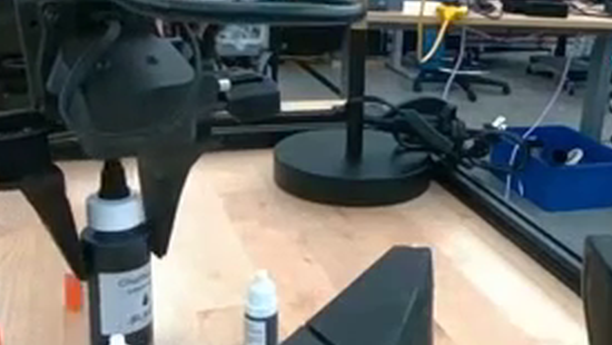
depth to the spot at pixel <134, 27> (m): 0.33
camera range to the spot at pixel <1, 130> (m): 0.36
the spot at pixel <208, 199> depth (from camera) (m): 0.66
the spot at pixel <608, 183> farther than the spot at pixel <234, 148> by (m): 1.90
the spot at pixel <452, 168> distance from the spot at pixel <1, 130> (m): 0.44
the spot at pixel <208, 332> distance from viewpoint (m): 0.46
